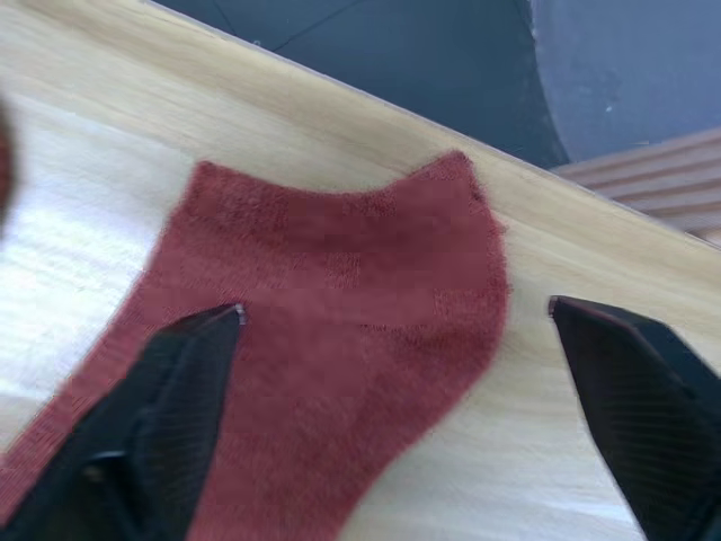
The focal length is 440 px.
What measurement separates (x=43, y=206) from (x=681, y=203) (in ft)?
0.682

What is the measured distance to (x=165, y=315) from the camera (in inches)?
4.19

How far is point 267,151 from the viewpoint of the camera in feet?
0.385

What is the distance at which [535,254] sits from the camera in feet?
0.458

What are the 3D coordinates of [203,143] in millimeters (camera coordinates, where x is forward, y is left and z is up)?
(114, 40, 32)

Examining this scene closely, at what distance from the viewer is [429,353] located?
0.124 m

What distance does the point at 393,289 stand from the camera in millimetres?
122

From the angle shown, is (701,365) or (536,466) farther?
(536,466)

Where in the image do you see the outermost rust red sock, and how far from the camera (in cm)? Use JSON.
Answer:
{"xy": [339, 327], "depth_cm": 11.6}

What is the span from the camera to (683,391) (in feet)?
0.207

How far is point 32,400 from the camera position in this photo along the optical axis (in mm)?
101

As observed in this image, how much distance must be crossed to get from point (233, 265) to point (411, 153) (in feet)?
0.195

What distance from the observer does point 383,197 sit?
12.3 cm

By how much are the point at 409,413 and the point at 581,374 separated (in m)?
0.049

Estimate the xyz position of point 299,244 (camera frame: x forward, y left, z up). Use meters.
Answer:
(0.116, 0.016, 0.006)

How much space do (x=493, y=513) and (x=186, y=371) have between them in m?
0.115

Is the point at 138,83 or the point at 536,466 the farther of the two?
the point at 536,466
